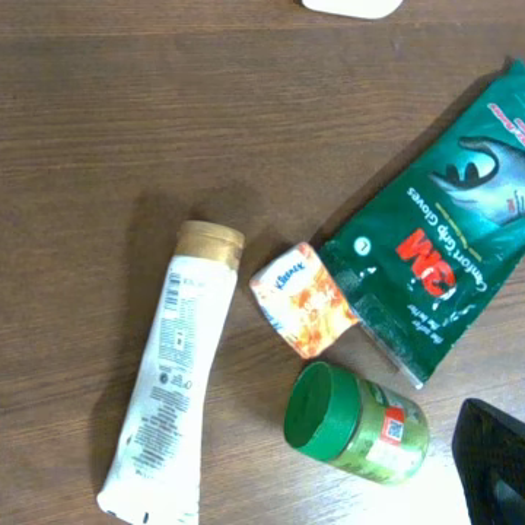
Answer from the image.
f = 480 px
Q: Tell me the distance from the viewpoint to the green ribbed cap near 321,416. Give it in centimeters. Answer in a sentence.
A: The camera is 31.5 centimeters from the green ribbed cap near 321,416.
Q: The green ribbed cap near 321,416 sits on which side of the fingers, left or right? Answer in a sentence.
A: It's right for the green ribbed cap near 321,416.
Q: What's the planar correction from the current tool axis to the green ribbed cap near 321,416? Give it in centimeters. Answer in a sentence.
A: The alignment correction needed for the green ribbed cap near 321,416 in the end effector's frame is 6.5 centimeters right and 15.8 centimeters down.
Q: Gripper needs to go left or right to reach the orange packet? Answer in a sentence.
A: Pretty sure it's right.
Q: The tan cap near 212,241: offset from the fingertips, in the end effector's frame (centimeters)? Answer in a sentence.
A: Measured from the fingertips in the tool frame, the tan cap near 212,241 lies 0.8 centimeters left, 5.6 centimeters down and 22.6 centimeters forward.
